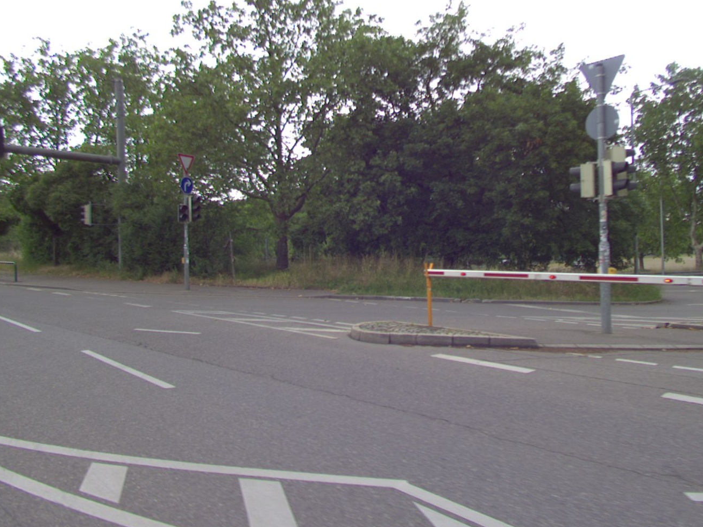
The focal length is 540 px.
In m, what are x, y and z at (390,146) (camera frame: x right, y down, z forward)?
(1.43, -4.22, 19.68)

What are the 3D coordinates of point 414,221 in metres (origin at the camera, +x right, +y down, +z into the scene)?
(2.41, -1.56, 20.43)

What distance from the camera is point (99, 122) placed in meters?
37.1

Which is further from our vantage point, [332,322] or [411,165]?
[411,165]

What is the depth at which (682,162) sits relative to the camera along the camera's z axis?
112ft

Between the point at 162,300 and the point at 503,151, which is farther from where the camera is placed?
the point at 503,151

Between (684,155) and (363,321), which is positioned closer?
(363,321)

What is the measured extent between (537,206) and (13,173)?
3071 cm

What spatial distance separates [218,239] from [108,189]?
8968mm

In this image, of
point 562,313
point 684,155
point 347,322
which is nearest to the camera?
point 347,322

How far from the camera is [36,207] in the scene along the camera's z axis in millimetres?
26555

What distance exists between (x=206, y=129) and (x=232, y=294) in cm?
667

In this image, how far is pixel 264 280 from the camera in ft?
65.9

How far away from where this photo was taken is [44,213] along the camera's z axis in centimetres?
2947

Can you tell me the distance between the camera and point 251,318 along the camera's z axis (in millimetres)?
12119

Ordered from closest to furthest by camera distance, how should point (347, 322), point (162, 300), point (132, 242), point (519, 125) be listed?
point (347, 322)
point (162, 300)
point (519, 125)
point (132, 242)

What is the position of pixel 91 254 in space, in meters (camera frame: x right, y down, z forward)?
(-13.31, -0.47, 27.84)

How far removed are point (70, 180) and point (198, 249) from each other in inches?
403

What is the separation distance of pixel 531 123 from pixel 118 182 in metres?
21.5

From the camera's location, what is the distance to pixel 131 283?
76.0 feet

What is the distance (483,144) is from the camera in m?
19.8

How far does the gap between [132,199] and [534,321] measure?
18.7m

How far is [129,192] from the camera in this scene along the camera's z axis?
24738mm
